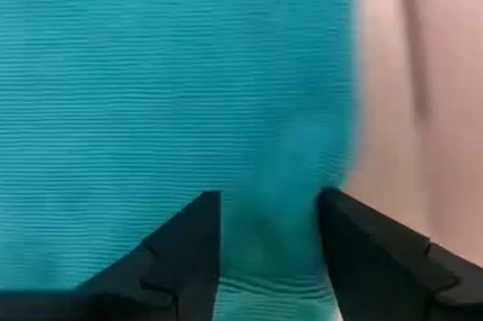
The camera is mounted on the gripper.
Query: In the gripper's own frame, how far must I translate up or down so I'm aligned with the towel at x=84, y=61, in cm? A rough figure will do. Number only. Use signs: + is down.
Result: -4
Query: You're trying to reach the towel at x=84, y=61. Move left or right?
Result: left
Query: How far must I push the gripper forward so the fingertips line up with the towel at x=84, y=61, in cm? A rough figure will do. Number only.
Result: 2
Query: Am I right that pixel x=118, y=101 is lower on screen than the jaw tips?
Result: no
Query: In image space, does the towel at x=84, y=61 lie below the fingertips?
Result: no
